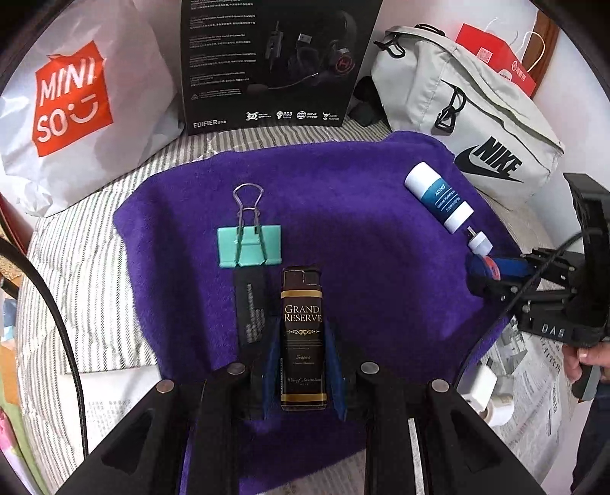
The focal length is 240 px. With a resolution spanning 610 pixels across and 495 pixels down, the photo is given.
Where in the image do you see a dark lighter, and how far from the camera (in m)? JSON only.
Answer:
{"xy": [303, 335], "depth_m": 0.114}

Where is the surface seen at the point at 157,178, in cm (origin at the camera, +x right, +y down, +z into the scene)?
(-10.8, -6.4, 14.4)

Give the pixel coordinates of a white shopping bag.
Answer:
(76, 107)

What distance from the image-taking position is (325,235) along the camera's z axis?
17.9 cm

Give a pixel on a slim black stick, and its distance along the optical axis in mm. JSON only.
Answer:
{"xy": [250, 308], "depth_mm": 132}

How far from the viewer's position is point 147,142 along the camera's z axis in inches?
7.22

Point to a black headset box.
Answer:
(275, 61)

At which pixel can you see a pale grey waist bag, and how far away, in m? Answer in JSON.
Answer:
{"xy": [469, 114], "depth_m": 0.194}

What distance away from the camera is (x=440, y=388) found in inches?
2.42

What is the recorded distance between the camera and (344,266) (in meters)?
0.168

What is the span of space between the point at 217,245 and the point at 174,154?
148 millimetres

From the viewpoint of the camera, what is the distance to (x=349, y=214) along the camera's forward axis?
0.195 metres

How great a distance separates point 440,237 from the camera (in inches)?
7.96

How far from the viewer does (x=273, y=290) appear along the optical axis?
5.86 inches

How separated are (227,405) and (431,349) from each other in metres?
0.149

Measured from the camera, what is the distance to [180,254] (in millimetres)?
145

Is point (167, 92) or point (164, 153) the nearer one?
point (167, 92)

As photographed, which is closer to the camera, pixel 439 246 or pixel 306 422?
pixel 306 422

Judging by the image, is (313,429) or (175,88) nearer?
(313,429)

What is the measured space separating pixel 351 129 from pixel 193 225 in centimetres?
26.4

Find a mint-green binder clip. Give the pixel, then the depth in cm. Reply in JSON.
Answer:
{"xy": [250, 246], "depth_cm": 14.9}

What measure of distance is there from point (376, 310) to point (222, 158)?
16.1 centimetres

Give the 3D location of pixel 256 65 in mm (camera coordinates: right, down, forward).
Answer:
(-48, -212, 179)
